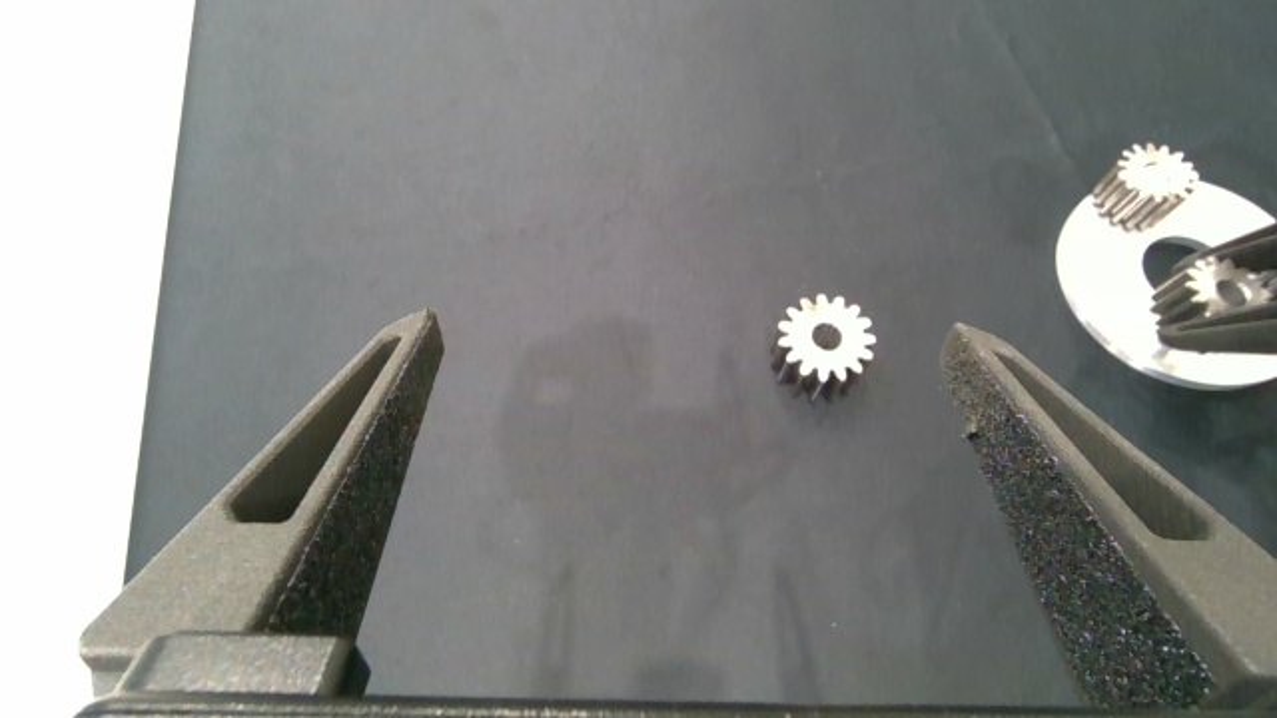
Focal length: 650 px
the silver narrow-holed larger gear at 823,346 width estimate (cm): 4.7
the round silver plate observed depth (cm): 36.7
